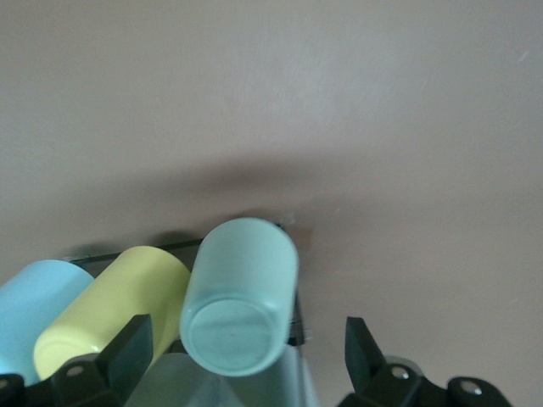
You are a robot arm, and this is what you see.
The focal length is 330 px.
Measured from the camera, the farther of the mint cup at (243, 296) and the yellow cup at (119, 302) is the yellow cup.
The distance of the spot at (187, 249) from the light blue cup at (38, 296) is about 5.0 in.
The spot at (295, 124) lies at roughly 11.6 in from the camera.
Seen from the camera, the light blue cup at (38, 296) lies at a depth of 8.6 in.
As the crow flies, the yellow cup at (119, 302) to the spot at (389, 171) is 9.7 in.
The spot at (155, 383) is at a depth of 8.7 in.
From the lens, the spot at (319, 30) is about 10.9 in away.
